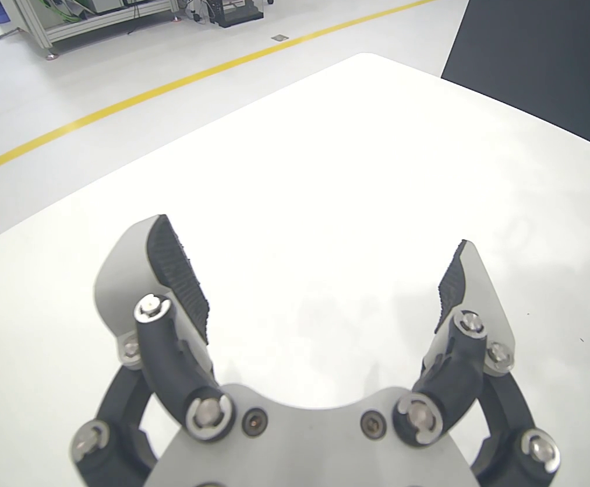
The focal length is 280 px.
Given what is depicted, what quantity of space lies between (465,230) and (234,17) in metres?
3.014

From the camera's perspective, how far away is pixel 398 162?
0.389m

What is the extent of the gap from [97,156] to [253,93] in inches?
37.22

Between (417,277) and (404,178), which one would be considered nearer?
(417,277)

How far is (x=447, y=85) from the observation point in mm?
516

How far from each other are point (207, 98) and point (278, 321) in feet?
5.922

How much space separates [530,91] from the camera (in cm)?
81.3

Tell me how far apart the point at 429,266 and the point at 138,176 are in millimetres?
384

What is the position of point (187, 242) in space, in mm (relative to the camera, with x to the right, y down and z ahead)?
(-119, -1, 317)

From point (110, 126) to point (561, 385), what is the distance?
1994 millimetres

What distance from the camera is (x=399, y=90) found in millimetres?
505

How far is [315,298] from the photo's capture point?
0.277 m

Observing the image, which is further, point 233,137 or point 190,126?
point 190,126

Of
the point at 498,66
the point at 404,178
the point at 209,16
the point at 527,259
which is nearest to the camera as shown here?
the point at 527,259

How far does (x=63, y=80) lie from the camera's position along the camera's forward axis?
186.5cm

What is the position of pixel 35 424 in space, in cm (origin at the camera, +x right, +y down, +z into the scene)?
(-20.5, 14.3, 21.8)

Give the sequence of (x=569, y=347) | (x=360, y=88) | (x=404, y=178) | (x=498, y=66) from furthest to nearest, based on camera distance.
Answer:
1. (x=498, y=66)
2. (x=360, y=88)
3. (x=404, y=178)
4. (x=569, y=347)

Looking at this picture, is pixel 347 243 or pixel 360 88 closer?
pixel 347 243

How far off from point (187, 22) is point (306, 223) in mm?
3141

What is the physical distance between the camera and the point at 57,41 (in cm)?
228.8

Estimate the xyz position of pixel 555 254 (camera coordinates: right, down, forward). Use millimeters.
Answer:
(302, 14, 294)

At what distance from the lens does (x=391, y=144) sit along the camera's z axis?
41.2cm

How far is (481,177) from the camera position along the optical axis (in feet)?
1.211
